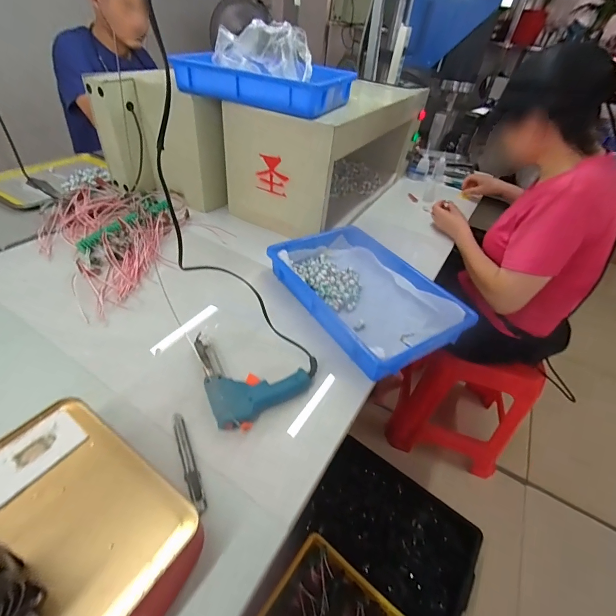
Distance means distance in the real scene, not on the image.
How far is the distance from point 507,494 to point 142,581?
1281mm

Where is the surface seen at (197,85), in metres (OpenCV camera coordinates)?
(-0.242, -0.486, 0.729)

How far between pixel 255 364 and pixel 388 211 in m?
0.765

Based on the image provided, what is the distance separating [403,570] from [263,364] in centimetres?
82.0

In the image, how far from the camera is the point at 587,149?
2.221ft

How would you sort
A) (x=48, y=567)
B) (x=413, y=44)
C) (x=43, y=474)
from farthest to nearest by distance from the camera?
(x=413, y=44) → (x=43, y=474) → (x=48, y=567)

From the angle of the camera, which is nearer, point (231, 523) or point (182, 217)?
point (231, 523)

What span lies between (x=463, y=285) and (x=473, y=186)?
1.187 feet

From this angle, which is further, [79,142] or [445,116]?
[445,116]

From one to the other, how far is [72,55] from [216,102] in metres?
0.790

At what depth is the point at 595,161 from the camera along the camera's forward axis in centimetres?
66.4

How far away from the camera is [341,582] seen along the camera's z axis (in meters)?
0.820

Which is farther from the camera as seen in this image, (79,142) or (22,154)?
(22,154)

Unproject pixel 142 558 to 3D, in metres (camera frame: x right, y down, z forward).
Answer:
(-0.150, 0.227, 0.306)

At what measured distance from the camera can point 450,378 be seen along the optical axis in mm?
1050

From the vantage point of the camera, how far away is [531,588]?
3.278 ft

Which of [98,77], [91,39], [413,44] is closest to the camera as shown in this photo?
[98,77]

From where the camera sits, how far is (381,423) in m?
1.335

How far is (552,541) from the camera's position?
106.1 centimetres

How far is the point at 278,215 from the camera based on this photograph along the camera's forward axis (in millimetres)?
927

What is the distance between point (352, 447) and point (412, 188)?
93.0 cm

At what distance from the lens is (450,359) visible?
104.2 cm

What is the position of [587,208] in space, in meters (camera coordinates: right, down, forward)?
(0.524, -0.187, 0.642)
